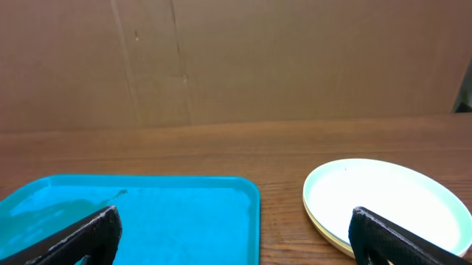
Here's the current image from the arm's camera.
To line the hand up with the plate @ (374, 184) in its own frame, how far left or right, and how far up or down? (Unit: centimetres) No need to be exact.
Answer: 21 centimetres to the right, 15 centimetres down
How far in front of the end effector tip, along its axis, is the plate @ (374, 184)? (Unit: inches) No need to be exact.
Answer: 9 inches
